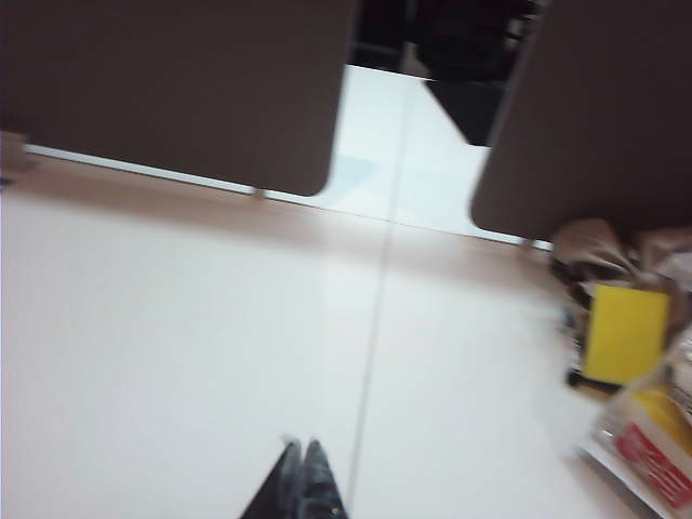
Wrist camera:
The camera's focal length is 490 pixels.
Give the depth of pixel (164,498) relative to the camera. Roughly is fine. 38 cm
Depth to pixel (395,275), please. Roughly is fine. 64 cm
Is the camera closer to pixel (62,47) than to pixel (98,360)? no
What depth does the camera see pixel (69,106) at? Roughly is fine. 67 cm
Distance of pixel (89,20) from the lens? Roughly is fine. 60 cm
